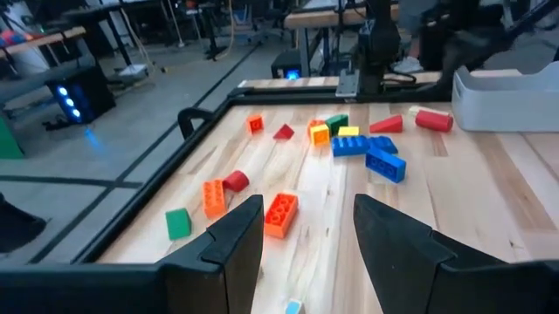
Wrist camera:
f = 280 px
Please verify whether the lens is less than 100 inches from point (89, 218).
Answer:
yes
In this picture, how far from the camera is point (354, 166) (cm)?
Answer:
roughly 48.9 centimeters
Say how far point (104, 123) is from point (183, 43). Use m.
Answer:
roughly 3.249 meters
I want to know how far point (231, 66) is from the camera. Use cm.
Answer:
roughly 435.3 centimeters
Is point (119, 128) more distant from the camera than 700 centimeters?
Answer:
no
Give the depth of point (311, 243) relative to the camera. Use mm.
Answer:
roughly 369 millimeters
